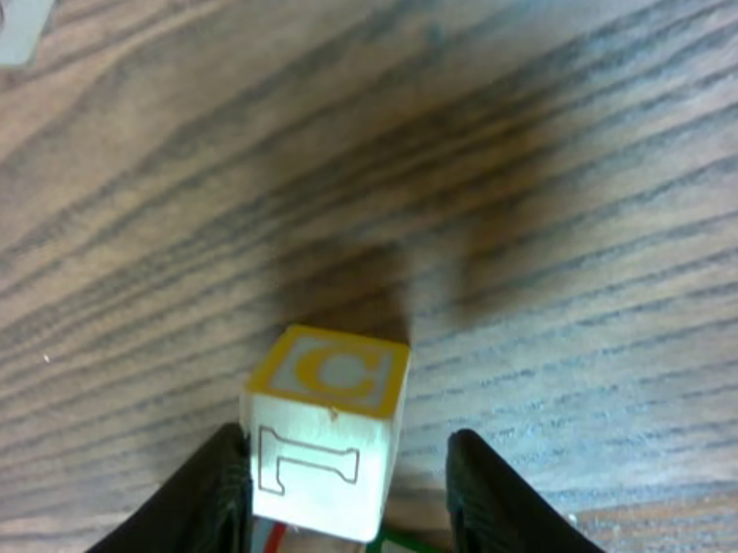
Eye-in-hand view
[request] The yellow cube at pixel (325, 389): how do the jaws need to move on all three axes to get there? In centimeters, please.
[reply] Left 0.6 centimeters / up 1.2 centimeters / forward 0.4 centimeters
